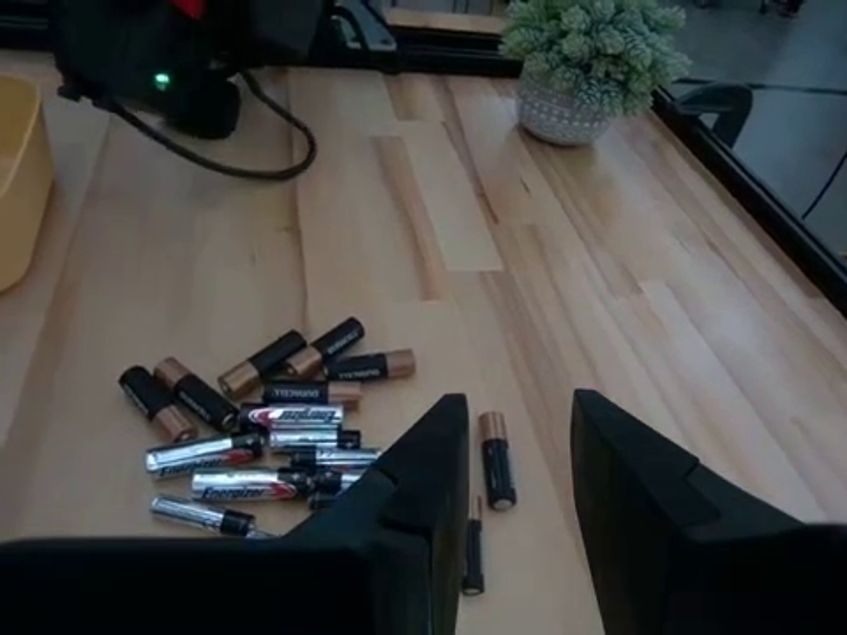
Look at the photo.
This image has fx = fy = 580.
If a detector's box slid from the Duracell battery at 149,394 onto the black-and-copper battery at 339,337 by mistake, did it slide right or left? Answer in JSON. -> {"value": "right"}
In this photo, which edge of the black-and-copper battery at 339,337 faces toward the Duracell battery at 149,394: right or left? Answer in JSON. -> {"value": "left"}
